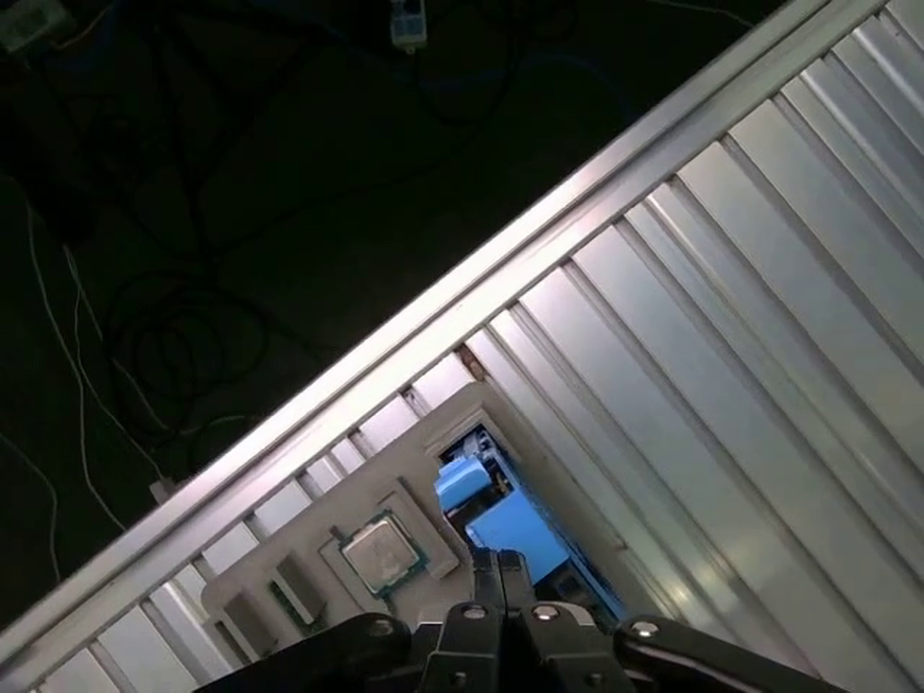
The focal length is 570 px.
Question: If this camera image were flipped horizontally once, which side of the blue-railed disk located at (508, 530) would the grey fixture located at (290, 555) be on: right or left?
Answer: right

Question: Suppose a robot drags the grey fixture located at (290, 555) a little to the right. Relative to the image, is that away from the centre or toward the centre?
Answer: toward the centre

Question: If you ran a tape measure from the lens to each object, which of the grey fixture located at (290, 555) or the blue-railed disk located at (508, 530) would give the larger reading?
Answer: the grey fixture

